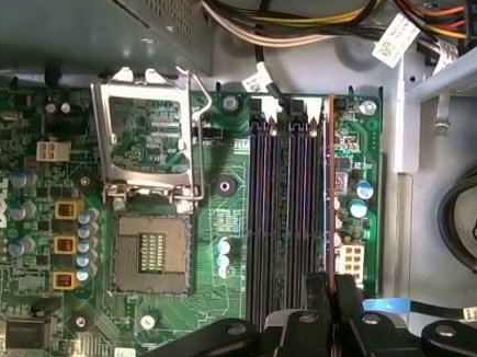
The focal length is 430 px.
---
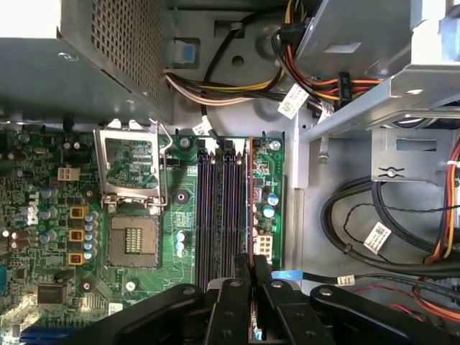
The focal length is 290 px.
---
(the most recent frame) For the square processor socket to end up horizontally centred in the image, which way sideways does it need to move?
right
